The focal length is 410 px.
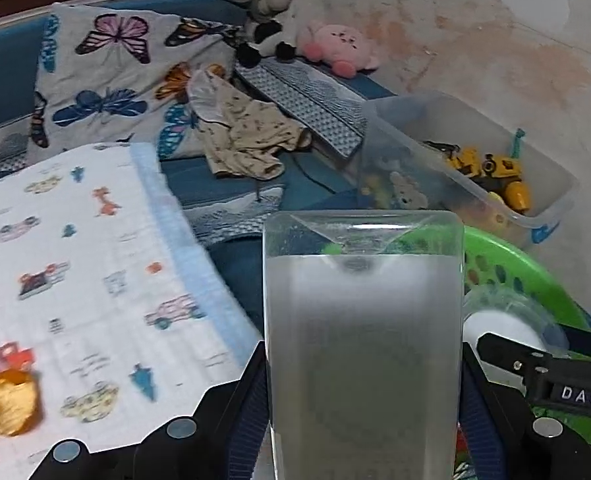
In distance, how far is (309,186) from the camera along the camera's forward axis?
3.261ft

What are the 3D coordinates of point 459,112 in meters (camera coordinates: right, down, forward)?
(0.403, -0.324, 0.925)

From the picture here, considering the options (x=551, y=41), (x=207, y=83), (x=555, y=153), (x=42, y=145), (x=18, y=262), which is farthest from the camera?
(x=207, y=83)

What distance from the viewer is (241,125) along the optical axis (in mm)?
1030

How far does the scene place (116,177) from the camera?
442 millimetres

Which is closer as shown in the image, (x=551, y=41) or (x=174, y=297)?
(x=174, y=297)

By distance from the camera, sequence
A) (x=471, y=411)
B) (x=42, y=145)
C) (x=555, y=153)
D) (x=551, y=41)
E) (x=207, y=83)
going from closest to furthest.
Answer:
(x=471, y=411) < (x=551, y=41) < (x=555, y=153) < (x=42, y=145) < (x=207, y=83)

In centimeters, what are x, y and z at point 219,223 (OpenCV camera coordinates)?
(-16.0, -3.5, 84.4)

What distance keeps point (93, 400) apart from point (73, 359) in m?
0.040

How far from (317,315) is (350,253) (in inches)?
0.70

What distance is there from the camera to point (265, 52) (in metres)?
1.141

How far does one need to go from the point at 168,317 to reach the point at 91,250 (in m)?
0.116

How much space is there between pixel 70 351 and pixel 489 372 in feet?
1.011

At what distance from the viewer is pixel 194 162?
1.002 meters

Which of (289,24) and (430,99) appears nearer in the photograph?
(430,99)

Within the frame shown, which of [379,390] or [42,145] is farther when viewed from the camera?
[42,145]

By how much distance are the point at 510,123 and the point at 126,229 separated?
851 millimetres

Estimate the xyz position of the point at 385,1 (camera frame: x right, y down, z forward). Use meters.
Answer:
(0.231, -0.683, 0.993)

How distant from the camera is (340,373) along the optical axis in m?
0.097

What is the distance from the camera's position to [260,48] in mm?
1140

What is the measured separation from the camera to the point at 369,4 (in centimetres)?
103.9

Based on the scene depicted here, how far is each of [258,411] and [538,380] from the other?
5.89 inches

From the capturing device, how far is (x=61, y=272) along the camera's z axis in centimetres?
33.6
